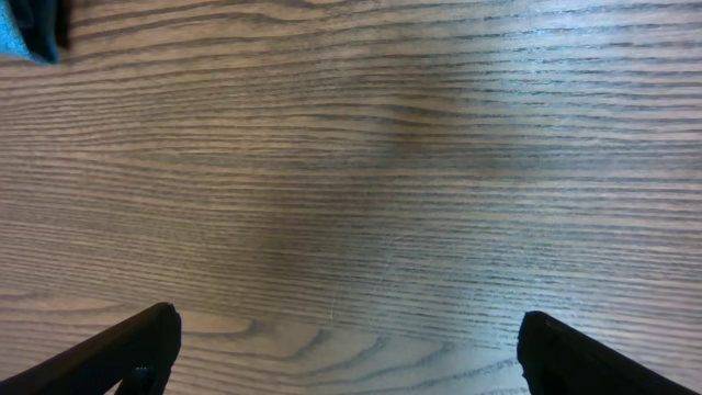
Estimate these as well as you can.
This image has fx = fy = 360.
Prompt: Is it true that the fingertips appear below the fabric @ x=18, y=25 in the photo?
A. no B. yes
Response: B.

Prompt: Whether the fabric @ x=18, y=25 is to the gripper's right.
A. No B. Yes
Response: A.

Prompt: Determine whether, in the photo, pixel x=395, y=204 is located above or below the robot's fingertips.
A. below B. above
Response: B.

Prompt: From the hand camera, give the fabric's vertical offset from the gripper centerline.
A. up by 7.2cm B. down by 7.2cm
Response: A.

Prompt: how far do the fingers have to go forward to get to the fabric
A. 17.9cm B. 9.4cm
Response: B.

